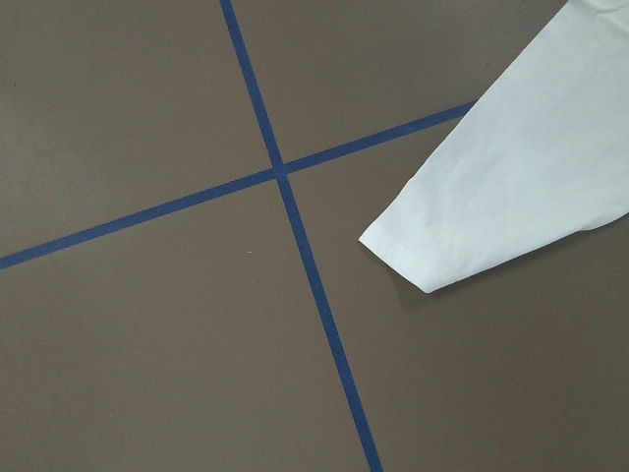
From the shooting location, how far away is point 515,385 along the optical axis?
369 millimetres

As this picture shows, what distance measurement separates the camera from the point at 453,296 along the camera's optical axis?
15.01 inches

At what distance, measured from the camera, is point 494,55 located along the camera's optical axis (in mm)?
409

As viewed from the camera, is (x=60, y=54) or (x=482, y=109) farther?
(x=60, y=54)

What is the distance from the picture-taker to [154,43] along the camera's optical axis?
0.425m

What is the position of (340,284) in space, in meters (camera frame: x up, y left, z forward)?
(-0.039, -0.022, 0.387)

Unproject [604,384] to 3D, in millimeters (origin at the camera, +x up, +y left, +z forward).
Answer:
(-118, -233, 365)

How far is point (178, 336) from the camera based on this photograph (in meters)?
0.386

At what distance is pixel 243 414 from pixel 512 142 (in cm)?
32.4

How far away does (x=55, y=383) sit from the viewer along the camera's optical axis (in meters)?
0.385

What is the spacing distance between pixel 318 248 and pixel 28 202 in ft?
0.867

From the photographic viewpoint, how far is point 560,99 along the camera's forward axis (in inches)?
15.70

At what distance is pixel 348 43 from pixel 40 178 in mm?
304

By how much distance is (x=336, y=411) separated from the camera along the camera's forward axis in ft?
1.220

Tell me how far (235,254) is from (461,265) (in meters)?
0.190

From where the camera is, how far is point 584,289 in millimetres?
376

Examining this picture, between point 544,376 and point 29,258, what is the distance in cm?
44.8

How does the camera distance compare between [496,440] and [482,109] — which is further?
[482,109]

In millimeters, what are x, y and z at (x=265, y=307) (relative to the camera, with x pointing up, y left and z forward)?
(-58, 42, 386)

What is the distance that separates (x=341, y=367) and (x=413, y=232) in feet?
0.418

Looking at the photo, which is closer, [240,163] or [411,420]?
[411,420]
